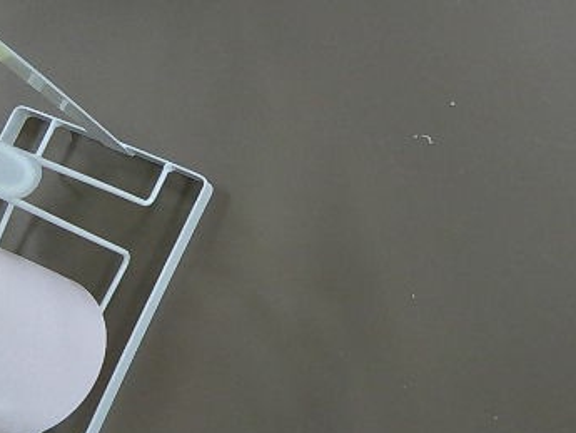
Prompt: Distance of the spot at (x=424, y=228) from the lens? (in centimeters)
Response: It's about 43.3 cm away.

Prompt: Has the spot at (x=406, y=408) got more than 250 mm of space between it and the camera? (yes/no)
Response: yes

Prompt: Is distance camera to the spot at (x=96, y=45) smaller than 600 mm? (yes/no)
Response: yes

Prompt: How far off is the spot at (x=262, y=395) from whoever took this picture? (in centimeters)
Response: Approximately 42.6 cm.

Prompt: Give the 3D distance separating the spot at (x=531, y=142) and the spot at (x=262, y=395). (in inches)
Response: Estimated: 8.1 in.

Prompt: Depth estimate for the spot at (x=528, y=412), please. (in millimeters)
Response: The spot at (x=528, y=412) sits about 400 mm away.

